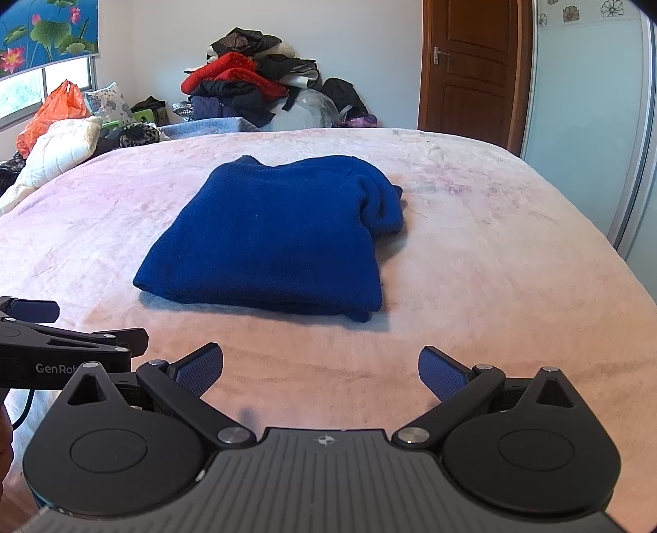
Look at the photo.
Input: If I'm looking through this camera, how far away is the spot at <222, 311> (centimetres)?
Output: 22.4 cm
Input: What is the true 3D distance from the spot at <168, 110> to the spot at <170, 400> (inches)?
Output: 126.1 in
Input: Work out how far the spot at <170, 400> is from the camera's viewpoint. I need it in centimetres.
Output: 6.4 cm
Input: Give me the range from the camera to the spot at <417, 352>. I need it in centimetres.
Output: 19.2 cm
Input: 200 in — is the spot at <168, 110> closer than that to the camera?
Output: yes
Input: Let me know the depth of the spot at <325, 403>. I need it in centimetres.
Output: 16.5 cm
